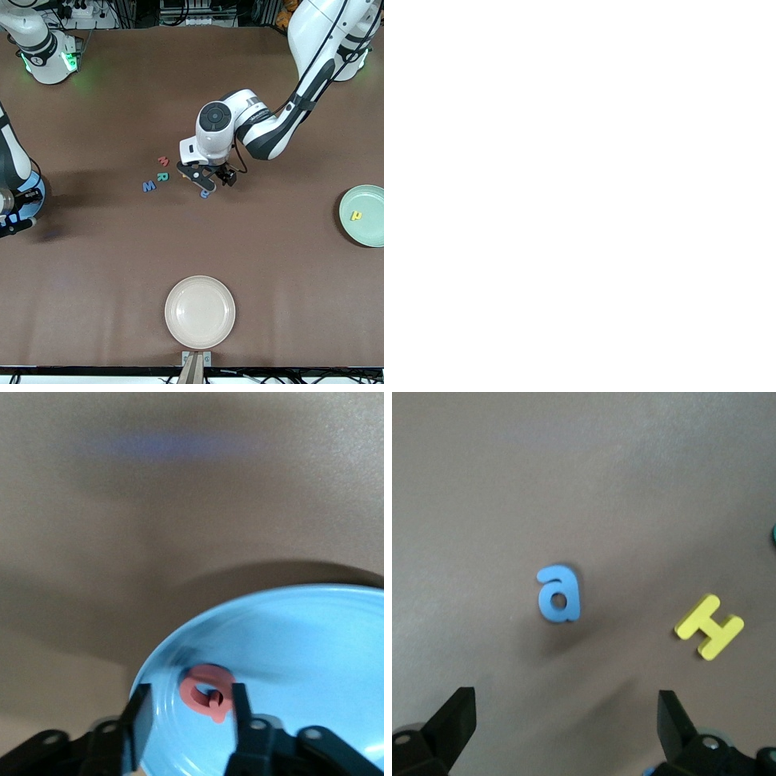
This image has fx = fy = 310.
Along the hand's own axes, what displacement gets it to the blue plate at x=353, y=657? Right: 8.3cm, up: 2.4cm and back: 0.6cm.
